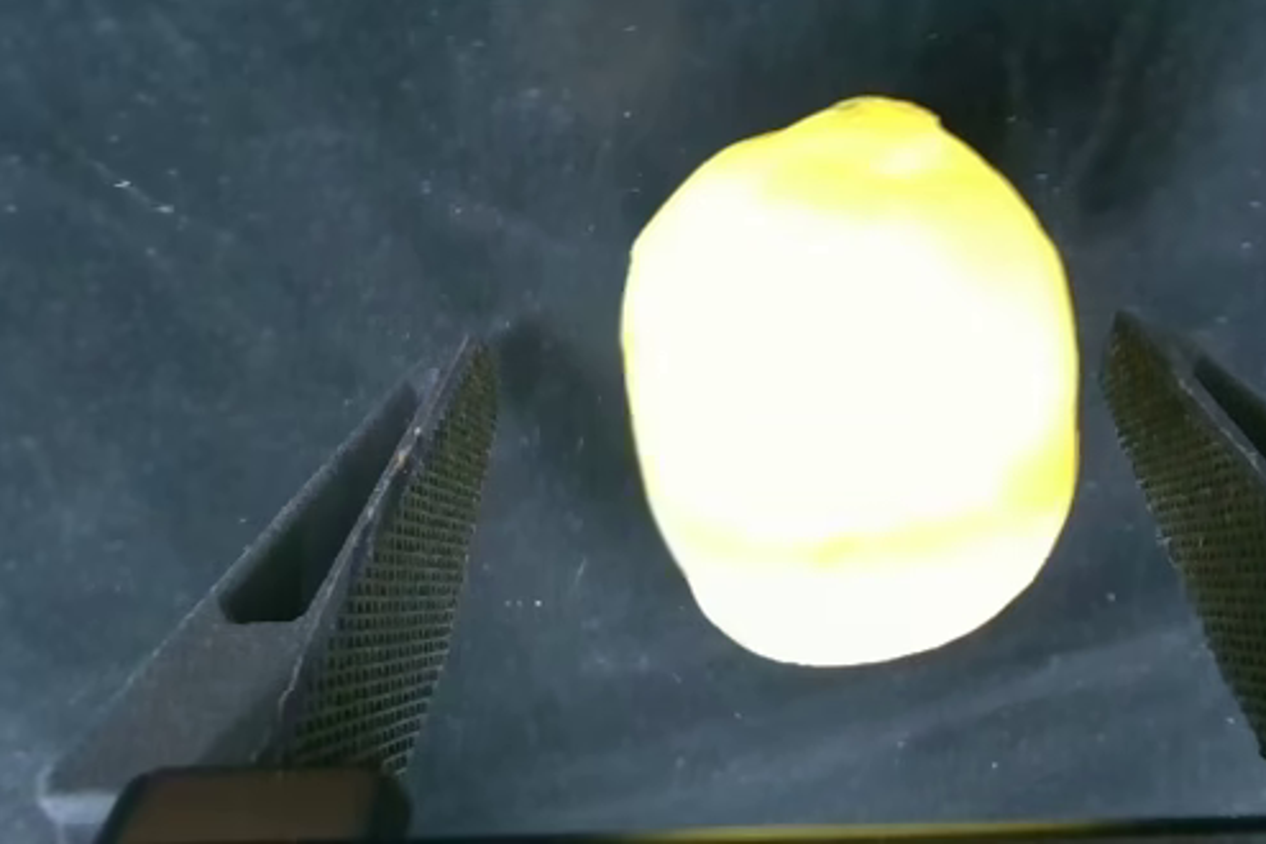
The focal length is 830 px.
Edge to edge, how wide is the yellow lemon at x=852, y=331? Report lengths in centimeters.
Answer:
5.6 centimeters
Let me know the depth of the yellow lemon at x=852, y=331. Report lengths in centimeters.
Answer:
9.3 centimeters
